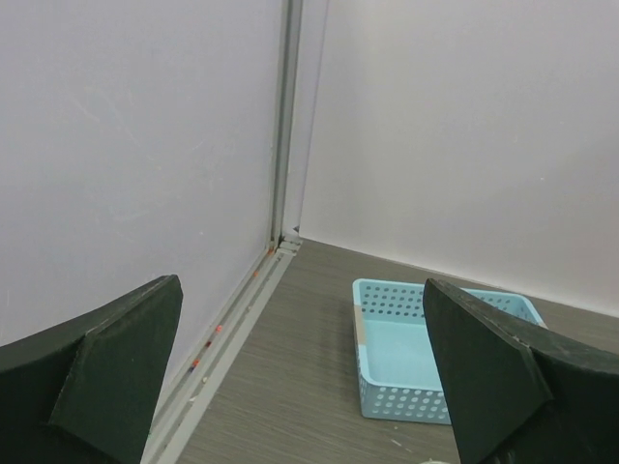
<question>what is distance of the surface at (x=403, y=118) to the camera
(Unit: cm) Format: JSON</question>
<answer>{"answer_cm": 76.6}</answer>
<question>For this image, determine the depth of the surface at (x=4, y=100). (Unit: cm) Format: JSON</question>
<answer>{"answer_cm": 27.6}</answer>
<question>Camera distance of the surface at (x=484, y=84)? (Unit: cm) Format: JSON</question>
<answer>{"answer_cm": 70.3}</answer>
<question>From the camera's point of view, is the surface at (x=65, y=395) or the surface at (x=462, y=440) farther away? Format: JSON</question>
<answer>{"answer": "surface at (x=462, y=440)"}</answer>
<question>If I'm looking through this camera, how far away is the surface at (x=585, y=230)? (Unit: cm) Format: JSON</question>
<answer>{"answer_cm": 76.8}</answer>
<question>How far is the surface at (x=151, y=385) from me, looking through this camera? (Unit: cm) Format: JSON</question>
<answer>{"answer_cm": 12.0}</answer>
